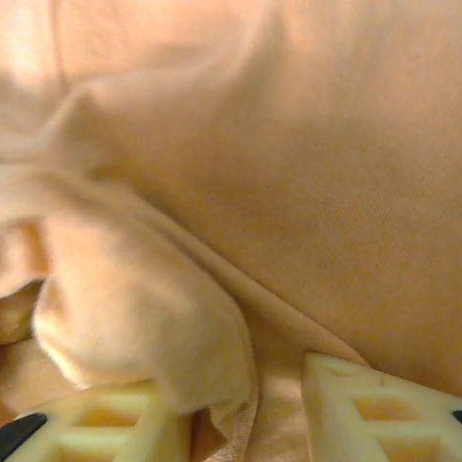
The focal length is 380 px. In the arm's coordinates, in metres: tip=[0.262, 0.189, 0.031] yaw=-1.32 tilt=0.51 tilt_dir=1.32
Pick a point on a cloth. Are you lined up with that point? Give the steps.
Cloth: at (192, 194)
Spot straight below the gripper: (249, 373)
Gap right in the image ~ -0.016 m
Gap up in the image ~ 0.044 m
Image right, in the arm's axes = (cos(yaw), sin(yaw)) = (cos(-1.32), sin(-1.32)) = (0.248, -0.969)
Image up, in the arm's axes = (-sin(yaw), cos(yaw)) = (0.969, 0.248)
Move = gap right * image right + gap up * image up = -0.016 * (0.248, -0.969) + 0.044 * (0.969, 0.248) = (0.039, 0.026) m
New position = tip + move = (0.262, 0.189) + (0.039, 0.026) = (0.301, 0.215) m
Distance to move = sqrt(0.039**2 + 0.026**2) = 0.047 m
Lined up (within 0.02 m)? 0.047 >= 0.02, so no
